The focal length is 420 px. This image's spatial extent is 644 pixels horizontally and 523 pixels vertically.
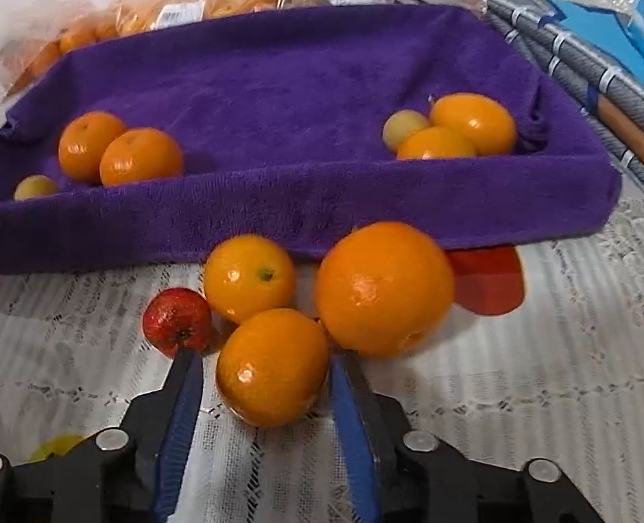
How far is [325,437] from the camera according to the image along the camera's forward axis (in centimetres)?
12.3

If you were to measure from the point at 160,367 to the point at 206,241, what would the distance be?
51mm

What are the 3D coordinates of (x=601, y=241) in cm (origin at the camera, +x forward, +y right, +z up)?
(16.6, 13.1, 0.8)

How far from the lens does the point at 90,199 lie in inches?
5.74

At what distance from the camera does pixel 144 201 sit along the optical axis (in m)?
0.147

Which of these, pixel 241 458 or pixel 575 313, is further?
pixel 575 313

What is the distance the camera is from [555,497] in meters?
0.062

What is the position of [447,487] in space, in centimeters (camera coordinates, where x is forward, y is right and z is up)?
(6.7, 2.4, -4.1)

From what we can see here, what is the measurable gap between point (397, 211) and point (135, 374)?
11.2 cm

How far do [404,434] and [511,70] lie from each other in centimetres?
21.4

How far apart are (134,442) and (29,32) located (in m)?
0.406

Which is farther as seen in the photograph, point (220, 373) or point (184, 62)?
point (184, 62)

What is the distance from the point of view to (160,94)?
10.43 inches

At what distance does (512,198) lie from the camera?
15.2 centimetres

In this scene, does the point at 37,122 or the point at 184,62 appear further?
the point at 184,62

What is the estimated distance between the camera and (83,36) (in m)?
0.342

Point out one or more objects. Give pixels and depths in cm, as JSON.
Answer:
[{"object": "small red fruit", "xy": [177, 320], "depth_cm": 13.2}, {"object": "big orange", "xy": [385, 288], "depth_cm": 11.7}]

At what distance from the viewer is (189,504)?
0.107m
